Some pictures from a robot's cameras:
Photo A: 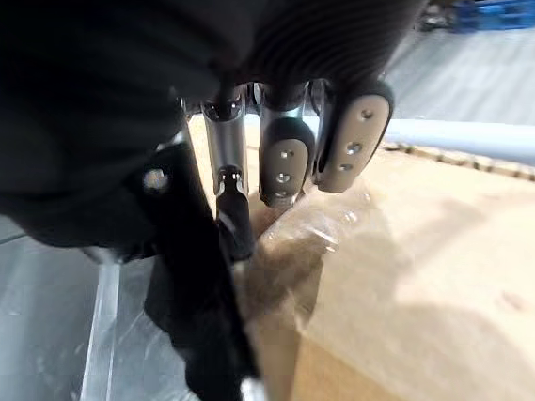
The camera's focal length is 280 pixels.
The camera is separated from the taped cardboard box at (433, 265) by 5.6 inches.
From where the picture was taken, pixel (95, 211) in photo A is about 2.5 inches away.
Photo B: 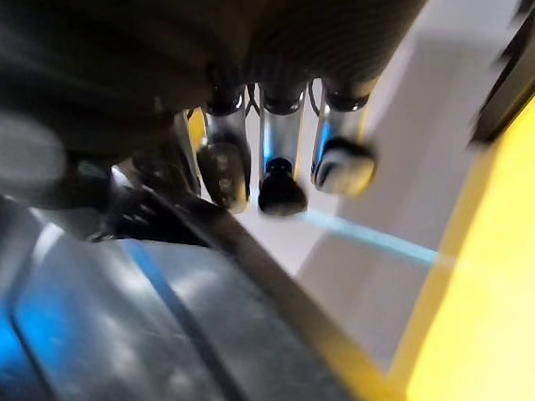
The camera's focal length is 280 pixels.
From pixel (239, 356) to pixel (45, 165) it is 3.7 inches.
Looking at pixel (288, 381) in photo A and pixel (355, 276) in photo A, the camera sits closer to pixel (288, 381) in photo A.
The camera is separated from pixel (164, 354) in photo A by 6.0 inches.
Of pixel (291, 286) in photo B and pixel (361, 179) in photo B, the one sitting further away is pixel (361, 179) in photo B.
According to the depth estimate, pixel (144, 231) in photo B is 3.2 inches from the camera.
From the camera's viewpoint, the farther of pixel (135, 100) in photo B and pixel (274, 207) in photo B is pixel (274, 207) in photo B.
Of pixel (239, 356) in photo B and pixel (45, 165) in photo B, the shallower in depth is pixel (45, 165) in photo B.
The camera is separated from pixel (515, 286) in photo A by 5.0 inches.
